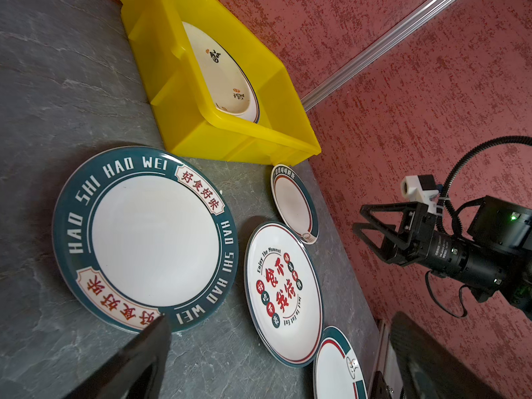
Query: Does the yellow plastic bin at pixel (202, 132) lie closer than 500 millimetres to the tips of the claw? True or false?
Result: true
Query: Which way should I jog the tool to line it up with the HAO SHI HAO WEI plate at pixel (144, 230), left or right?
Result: left
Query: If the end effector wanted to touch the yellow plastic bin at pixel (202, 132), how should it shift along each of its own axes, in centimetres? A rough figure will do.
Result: left by 9 centimetres, up by 3 centimetres, forward by 21 centimetres
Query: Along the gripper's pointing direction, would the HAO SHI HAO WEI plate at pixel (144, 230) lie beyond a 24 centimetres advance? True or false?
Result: false
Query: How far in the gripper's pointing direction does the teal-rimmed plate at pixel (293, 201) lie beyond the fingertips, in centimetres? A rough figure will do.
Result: 40 centimetres
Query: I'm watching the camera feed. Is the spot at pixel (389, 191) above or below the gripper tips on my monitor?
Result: above
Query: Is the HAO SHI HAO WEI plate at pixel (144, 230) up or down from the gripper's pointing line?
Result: down
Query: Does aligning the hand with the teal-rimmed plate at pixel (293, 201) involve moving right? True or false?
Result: true
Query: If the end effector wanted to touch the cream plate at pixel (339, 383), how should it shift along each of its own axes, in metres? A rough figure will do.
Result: right by 0.10 metres, down by 0.36 metres, forward by 0.15 metres
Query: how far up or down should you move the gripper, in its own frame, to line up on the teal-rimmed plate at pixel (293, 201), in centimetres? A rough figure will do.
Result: down by 16 centimetres
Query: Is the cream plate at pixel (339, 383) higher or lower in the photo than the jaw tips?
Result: lower
